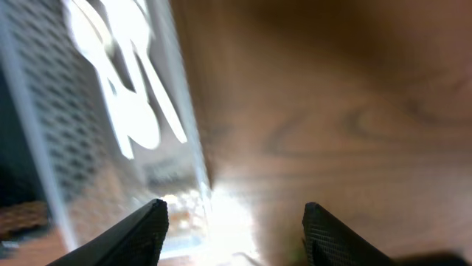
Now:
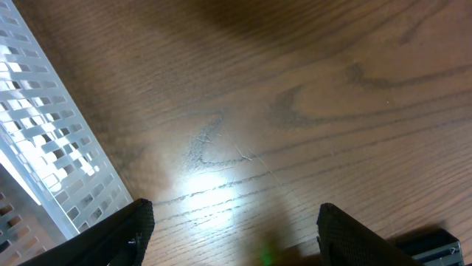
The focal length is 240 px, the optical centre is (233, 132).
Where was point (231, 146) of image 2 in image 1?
[301, 142]
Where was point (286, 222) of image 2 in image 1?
hidden
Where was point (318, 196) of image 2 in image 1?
[361, 202]
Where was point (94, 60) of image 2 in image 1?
[213, 47]
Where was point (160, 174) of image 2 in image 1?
[236, 152]
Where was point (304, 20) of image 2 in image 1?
[382, 56]
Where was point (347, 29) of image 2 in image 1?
[413, 70]
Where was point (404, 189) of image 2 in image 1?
[433, 212]
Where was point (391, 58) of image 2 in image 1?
[443, 100]
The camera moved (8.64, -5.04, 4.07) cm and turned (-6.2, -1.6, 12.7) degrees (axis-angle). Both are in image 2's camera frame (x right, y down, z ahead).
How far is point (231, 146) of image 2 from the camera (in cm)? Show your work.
Match in image 1: (301, 142)
Lens distortion: small
Without the rotation = (301, 142) rotated by (6.2, 1.6, -12.7) degrees = (306, 100)
Disparity in x = 306 − 231 = 75 px
Pixels from centre = 306 − 233 = 73 px
Depth = (focal length × move right − pixels from centre × move ahead) ÷ disparity = (240 × 8.64 − 73 × 4.07) ÷ 75 = (2073.6 − 297.11) ÷ 75 = 1776.49 ÷ 75 = 23.7 cm
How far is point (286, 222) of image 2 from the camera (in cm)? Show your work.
Match in image 1: hidden, so can't triangulate
Depth ≈ 25.7 cm
